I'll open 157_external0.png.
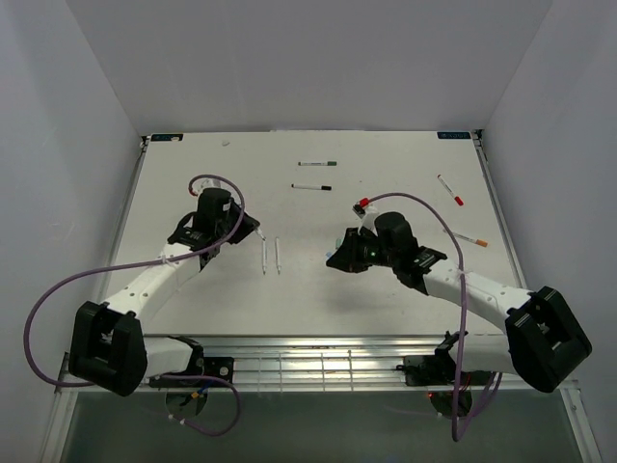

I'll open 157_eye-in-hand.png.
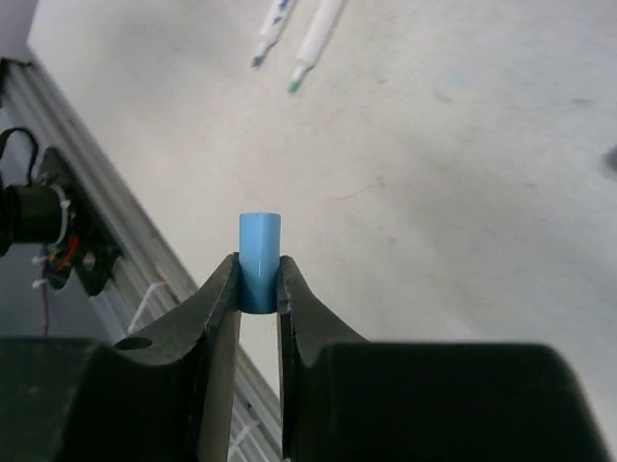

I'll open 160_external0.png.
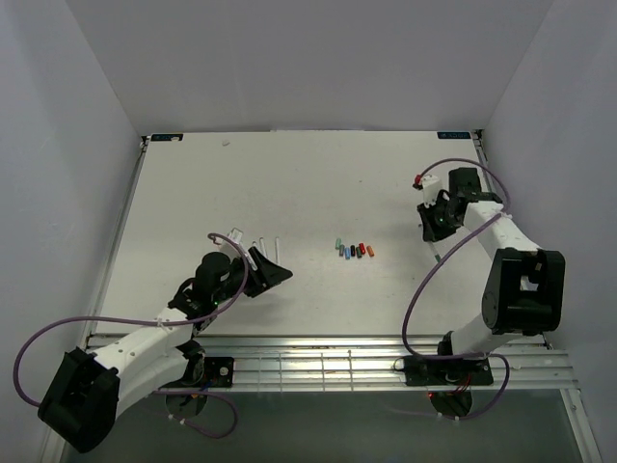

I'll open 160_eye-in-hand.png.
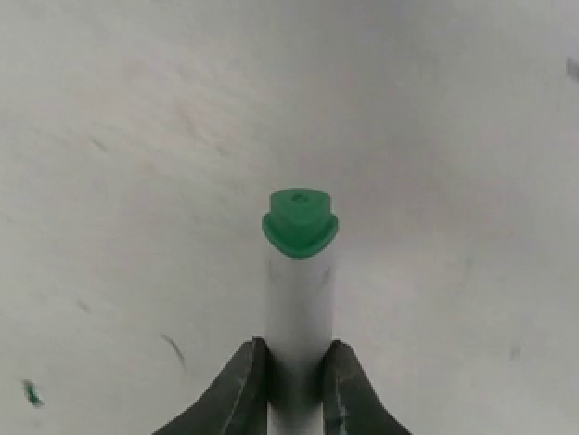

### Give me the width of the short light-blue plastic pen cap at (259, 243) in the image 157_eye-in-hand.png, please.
1.2 centimetres

